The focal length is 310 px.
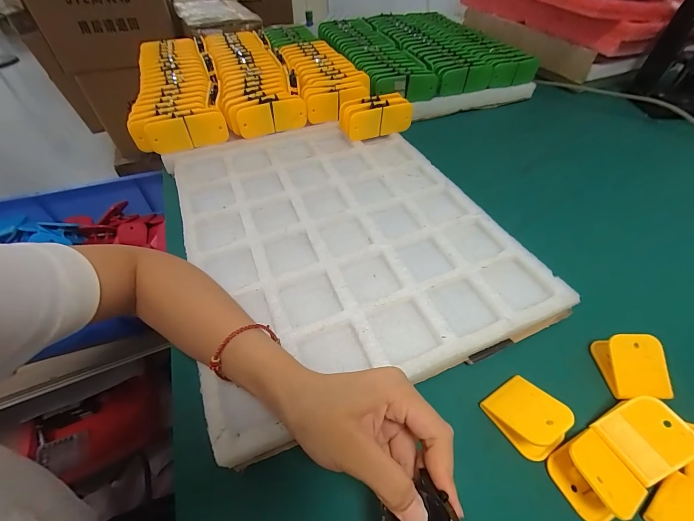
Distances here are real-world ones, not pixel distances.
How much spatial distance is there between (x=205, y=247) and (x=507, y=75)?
0.663 meters

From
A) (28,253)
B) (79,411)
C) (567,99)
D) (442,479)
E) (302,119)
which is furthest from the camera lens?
(567,99)

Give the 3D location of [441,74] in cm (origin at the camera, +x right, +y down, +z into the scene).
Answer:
(17.9, -35.2, 59.6)

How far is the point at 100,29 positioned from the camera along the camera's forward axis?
1.270 metres

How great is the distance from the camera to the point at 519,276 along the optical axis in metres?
0.335

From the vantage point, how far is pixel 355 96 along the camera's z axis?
20.38 inches

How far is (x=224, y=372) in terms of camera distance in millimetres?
243

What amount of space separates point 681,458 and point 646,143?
57.7cm

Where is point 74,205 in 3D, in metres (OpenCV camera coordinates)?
(-0.465, -0.093, 0.538)

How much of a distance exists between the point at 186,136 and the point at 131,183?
0.160m

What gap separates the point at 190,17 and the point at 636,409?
6.345ft

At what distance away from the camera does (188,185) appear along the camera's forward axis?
1.443 feet

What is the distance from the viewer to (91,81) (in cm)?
139.1

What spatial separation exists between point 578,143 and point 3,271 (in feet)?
2.514

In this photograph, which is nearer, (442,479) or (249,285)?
(442,479)

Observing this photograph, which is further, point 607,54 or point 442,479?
point 607,54

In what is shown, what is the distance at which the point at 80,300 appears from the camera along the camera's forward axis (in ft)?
0.714

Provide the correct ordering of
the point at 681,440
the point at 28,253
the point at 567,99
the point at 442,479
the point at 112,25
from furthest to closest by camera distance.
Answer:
the point at 112,25
the point at 567,99
the point at 681,440
the point at 28,253
the point at 442,479

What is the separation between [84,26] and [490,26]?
1507 mm

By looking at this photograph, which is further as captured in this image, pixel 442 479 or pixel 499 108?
pixel 499 108

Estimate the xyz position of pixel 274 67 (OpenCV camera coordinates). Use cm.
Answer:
(-13.7, -36.7, 60.0)

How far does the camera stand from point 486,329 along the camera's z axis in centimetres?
29.2

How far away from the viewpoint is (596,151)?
1.811 feet
